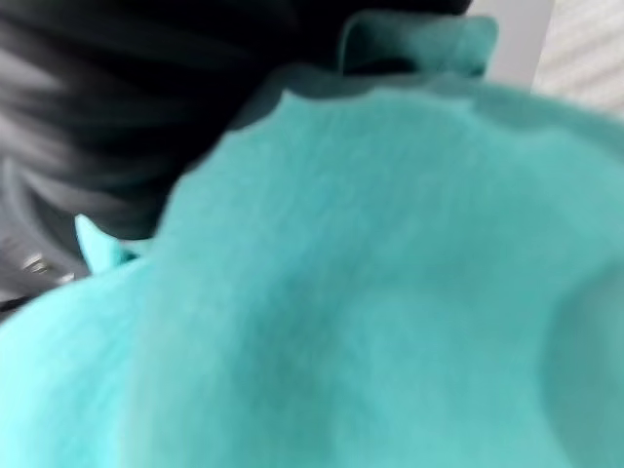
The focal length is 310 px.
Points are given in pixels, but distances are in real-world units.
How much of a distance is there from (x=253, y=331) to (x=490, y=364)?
31 millimetres

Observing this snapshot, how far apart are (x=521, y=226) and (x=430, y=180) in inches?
0.59

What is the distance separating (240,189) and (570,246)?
5.1 cm

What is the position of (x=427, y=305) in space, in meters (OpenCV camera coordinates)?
(0.019, 0.008, 0.044)

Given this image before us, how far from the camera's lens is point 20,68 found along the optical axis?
0.145 feet

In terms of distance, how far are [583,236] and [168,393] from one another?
63 millimetres

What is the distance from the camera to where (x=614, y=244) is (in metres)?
0.04

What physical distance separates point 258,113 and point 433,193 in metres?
0.03

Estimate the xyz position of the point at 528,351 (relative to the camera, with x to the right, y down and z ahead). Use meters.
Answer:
(0.031, 0.014, 0.041)

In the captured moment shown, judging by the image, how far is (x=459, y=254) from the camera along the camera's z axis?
4.7 cm

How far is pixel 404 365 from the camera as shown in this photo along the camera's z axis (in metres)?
0.04

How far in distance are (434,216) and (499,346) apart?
0.80 inches

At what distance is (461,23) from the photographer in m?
0.07

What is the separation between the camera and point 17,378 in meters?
0.04

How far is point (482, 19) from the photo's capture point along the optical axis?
0.238 ft

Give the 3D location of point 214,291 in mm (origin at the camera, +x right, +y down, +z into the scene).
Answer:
(-12, 6, 44)

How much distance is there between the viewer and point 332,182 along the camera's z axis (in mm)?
51

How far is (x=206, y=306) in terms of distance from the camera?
43 mm
